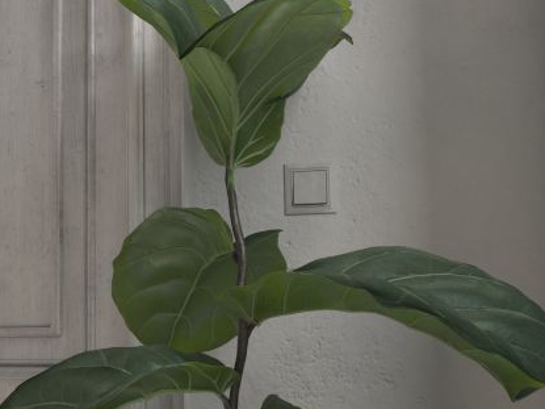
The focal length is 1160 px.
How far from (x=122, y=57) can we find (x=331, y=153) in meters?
0.39

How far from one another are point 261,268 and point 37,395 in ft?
1.42

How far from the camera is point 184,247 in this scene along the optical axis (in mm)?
1604

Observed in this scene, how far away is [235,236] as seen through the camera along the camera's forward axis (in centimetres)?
144

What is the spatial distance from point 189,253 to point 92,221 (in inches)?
13.9

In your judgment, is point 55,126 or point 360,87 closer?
point 360,87

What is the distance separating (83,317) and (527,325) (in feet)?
2.81

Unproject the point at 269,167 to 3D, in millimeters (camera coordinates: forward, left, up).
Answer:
(1824, 4, 58)

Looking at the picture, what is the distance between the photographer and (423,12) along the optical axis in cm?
180

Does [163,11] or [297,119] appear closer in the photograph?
[163,11]

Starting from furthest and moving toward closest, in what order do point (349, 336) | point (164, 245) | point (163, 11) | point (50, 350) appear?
1. point (50, 350)
2. point (349, 336)
3. point (164, 245)
4. point (163, 11)

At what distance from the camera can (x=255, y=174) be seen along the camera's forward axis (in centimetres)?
183

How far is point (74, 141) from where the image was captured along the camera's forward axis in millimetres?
1976

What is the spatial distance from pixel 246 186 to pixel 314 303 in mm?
479

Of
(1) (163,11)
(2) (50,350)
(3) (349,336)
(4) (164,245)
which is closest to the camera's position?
(1) (163,11)

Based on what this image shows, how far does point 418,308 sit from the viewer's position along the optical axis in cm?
120

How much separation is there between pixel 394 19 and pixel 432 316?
2.43ft

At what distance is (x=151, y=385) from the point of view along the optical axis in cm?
135

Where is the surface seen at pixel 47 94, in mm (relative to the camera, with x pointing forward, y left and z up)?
(2021, 393, 193)

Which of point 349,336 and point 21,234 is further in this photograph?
point 21,234

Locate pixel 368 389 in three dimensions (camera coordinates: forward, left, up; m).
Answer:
(1.77, -0.14, -0.28)

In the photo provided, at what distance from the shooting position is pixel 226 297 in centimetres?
138

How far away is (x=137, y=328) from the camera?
1.72m
